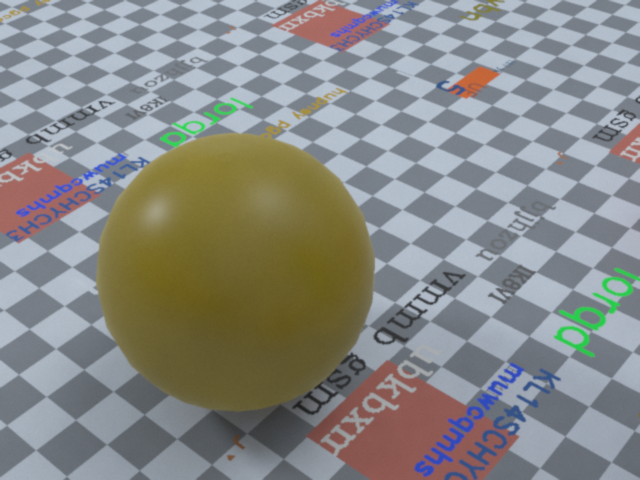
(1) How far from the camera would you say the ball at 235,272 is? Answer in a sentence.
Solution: I'd say 206 mm.
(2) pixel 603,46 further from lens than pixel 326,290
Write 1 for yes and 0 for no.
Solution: 1
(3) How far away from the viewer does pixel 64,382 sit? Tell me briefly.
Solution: About 262 mm from the camera.
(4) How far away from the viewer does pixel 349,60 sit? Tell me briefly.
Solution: About 407 mm.
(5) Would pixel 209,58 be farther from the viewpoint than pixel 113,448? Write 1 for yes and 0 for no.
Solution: 1
